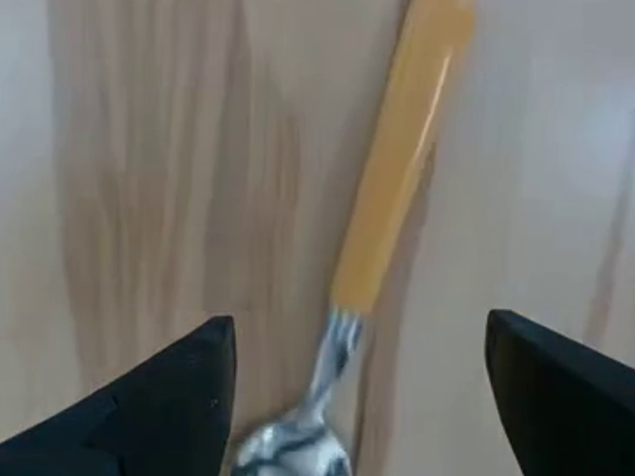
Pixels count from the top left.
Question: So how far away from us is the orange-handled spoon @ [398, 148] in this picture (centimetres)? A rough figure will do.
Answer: 17 centimetres

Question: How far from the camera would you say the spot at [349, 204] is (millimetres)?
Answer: 170 millimetres

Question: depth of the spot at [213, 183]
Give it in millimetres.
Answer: 159 millimetres

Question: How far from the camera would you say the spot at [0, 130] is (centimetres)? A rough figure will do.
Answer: 14 centimetres

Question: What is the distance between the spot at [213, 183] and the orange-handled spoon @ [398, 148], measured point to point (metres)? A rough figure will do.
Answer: 0.06 metres

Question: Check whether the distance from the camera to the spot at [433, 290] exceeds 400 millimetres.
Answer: No

